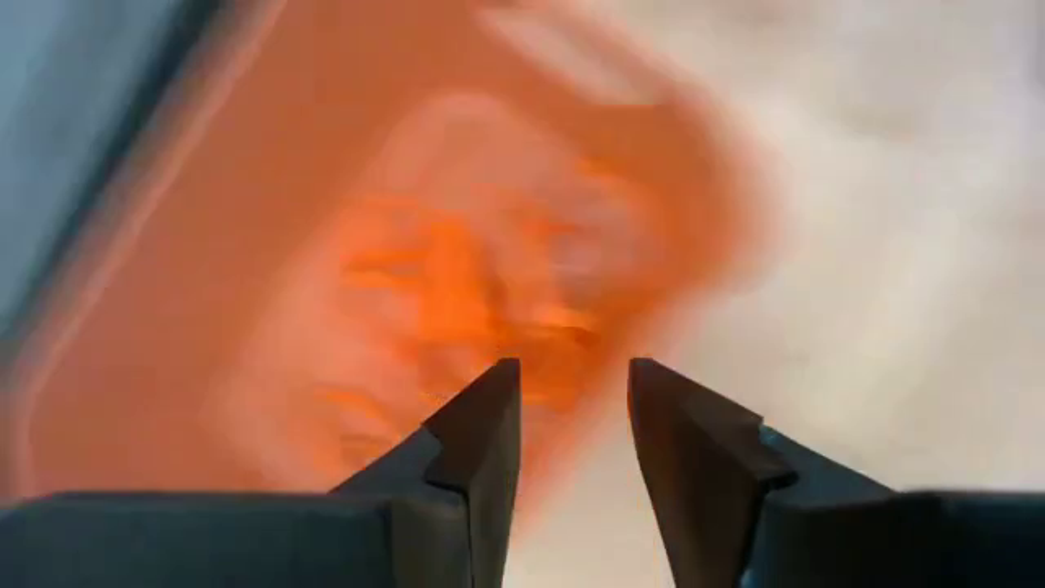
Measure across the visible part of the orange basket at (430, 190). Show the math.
Real size ≈ 26.9 cm
Edges: (81, 247), (734, 251)
Size in the image = √((734 - 81)² + (251 - 247)²) = 653 px
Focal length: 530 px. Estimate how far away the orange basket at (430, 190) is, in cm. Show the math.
Distance = focal length × real size / size in the image = 530 × 26.9 / 653 = 21.8 cm
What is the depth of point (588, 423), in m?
0.20
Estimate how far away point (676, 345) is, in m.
0.20
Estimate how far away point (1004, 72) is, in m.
0.18
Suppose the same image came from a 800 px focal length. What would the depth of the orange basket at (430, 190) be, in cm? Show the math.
Distance = focal length × real size / size in the image = 800 × 26.9 / 653 = 33.0 cm
